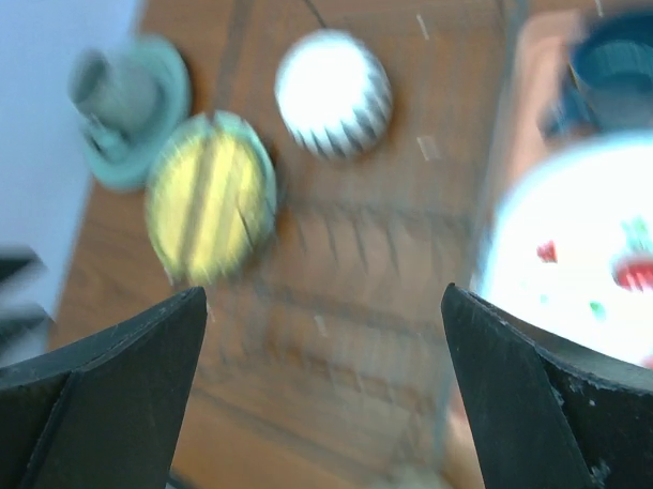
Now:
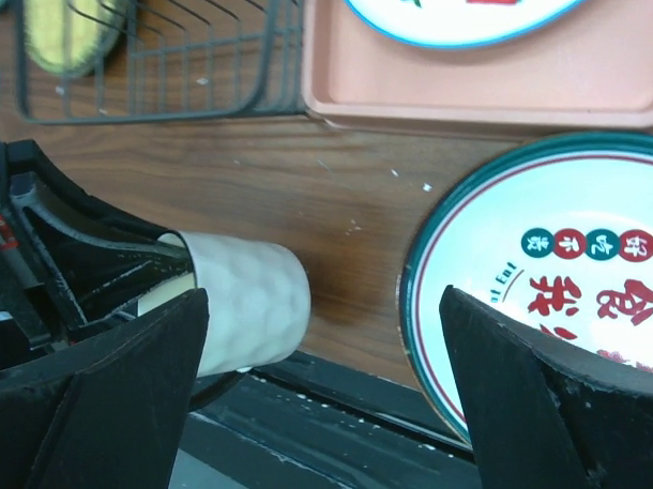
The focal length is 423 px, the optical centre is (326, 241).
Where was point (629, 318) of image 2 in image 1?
out of view
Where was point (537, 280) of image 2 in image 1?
out of view
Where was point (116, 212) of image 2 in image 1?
out of view
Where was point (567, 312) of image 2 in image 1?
out of view
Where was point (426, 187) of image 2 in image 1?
out of view
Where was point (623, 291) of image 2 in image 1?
out of view
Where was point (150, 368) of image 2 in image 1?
on the gripper
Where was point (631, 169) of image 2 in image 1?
out of view
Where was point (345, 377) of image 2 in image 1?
out of view
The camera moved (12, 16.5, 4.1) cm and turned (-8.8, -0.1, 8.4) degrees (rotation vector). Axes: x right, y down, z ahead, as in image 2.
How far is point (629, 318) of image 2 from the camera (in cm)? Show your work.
Same point in image 1: out of view, so can't triangulate
Depth by eye ≈ 23.3 cm
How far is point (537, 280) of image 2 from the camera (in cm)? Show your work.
Same point in image 1: out of view, so can't triangulate
Depth by eye ≈ 25.4 cm
